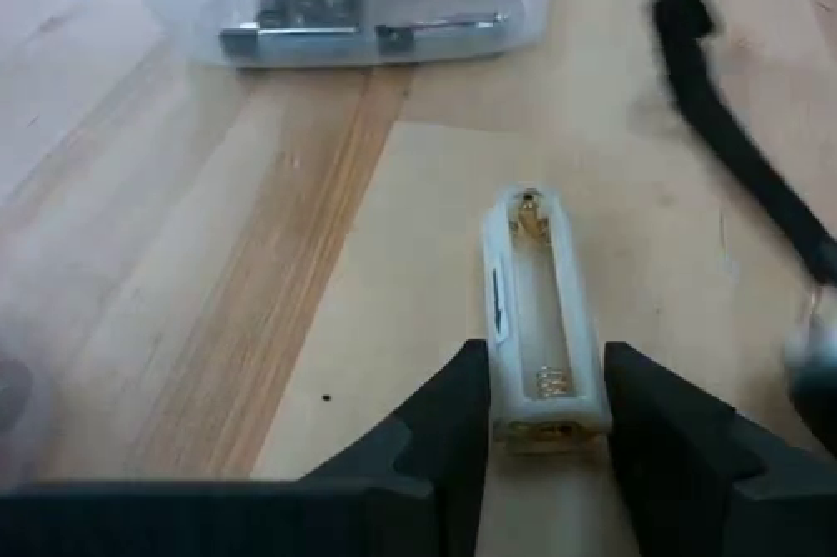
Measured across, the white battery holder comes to 0.8 inches.
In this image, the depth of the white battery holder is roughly 4.1 inches.
